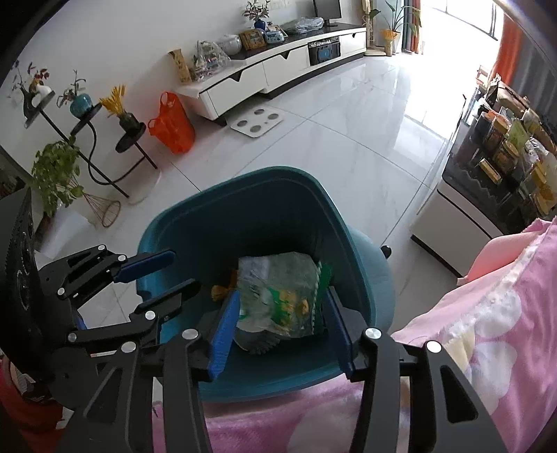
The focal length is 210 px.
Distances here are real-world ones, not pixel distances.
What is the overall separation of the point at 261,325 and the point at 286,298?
44mm

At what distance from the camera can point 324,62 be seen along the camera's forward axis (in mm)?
1369

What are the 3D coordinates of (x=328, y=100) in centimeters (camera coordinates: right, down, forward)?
(34.7, -101.6, 126.7)

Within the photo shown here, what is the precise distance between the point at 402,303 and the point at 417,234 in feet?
0.888

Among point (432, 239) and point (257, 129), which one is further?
point (257, 129)

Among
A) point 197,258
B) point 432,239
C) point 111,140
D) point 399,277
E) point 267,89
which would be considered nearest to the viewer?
point 197,258

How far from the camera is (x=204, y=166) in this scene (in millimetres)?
1139

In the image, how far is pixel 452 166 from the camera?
1.469ft

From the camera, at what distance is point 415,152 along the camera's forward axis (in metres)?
0.996

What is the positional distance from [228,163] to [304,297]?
1049mm

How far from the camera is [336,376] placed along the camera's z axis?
4.88 inches

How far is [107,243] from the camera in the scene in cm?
107.3

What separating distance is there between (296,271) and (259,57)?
1459mm

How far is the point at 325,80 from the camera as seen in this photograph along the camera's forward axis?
1.412m

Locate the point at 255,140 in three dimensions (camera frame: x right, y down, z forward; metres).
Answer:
(-0.146, -0.594, 1.155)

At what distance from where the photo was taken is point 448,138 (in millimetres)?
1023

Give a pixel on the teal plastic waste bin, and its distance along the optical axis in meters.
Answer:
(351, 244), 0.148 meters

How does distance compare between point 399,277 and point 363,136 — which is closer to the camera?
point 399,277
